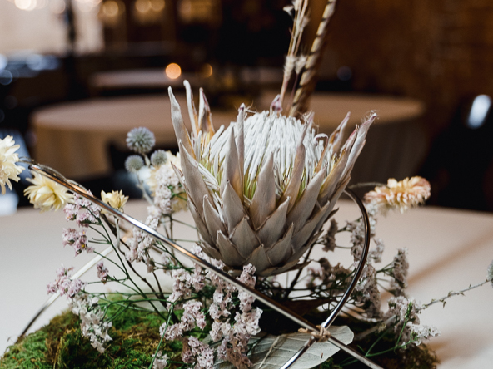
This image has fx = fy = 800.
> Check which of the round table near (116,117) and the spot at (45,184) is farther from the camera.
In this photo, of the round table near (116,117) and the spot at (45,184), the more distant one is the round table near (116,117).
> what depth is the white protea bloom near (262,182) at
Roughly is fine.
From the lens, the white protea bloom near (262,182) is about 0.59 meters away.
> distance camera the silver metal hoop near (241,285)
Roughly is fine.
As far as I can tell, the silver metal hoop near (241,285) is 0.56 meters from the camera.
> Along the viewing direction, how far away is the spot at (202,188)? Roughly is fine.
From the viewpoint of this photo, the spot at (202,188) is 0.61 meters away.
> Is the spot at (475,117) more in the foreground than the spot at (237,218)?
no
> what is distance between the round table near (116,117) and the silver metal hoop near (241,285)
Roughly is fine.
Measured in 3D, the distance from the round table near (116,117) to the silver metal hoop near (241,285) is 2.23 meters.
